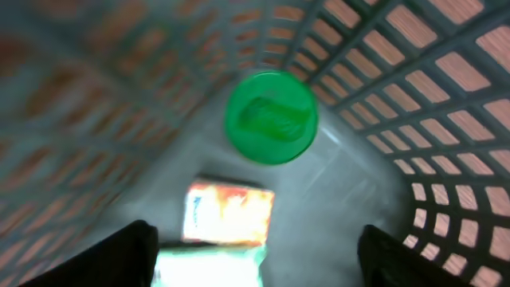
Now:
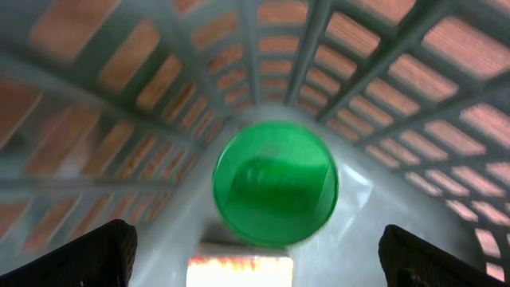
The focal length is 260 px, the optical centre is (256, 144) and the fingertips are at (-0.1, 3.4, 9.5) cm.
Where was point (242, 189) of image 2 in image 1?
[246, 120]
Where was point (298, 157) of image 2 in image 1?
[291, 101]
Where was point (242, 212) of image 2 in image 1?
[245, 135]
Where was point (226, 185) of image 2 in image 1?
[235, 115]
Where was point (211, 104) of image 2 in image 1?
[226, 56]
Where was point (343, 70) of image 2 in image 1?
[331, 40]
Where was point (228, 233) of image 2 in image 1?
[221, 171]
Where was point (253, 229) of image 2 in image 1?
[252, 150]
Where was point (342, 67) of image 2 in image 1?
[331, 37]
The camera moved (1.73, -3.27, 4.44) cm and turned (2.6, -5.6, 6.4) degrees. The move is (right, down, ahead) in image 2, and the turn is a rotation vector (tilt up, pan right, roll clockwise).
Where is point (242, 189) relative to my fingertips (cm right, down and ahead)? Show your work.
Match in image 1: (246, 120)
Lens distortion: small
Corrected for the turn = (246, 120) rotated by (-2.6, 5.6, -6.4) degrees = (269, 132)
Shift in y = 132 - 189 = -57 px
Pixels from centre = 132 - 144 = -12 px
Depth = (focal length · move down - pixels from centre · move ahead) / shift = (260 · (-3.27) - (-12) · 4.44) / (-57) = (-850.2 - (-53.28)) / (-57) = -796.92 / (-57) = 14.0 cm
Right of the camera = (x - centre x) · depth / focal length = (242 - 256) · 14.0 / 260 = -0.8 cm
Down from the camera = (y - centre y) · depth / focal length = (189 - 144) · 14.0 / 260 = 2.4 cm
Offset = (right, down, depth) - fingertips = (-0.8, 2.4, 14.0) - (-0.1, 3.4, 9.5) = (-0.7, -1.0, 4.5) cm
Between the fingers? no
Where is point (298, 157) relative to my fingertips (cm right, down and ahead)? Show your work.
Match in image 1: (291, 101)
Lens distortion: small
Corrected for the turn = (291, 101) rotated by (-2.6, 5.6, -6.4) degrees = (312, 107)
Shift in y = 107 - 157 = -50 px
Pixels from centre = 107 - 144 = -37 px
Depth = (focal length · move down - pixels from centre · move ahead) / shift = (260 · (-3.27) - (-37) · 4.44) / (-50) = (-850.2 - (-164.28)) / (-50) = -685.92 / (-50) = 13.7 cm
Right of the camera = (x - centre x) · depth / focal length = (298 - 256) · 13.7 / 260 = 2.2 cm
Down from the camera = (y - centre y) · depth / focal length = (157 - 144) · 13.7 / 260 = 0.7 cm
Offset = (right, down, depth) - fingertips = (2.2, 0.7, 13.7) - (-0.1, 3.4, 9.5) = (2.3, -2.7, 4.2) cm
Between the fingers? no
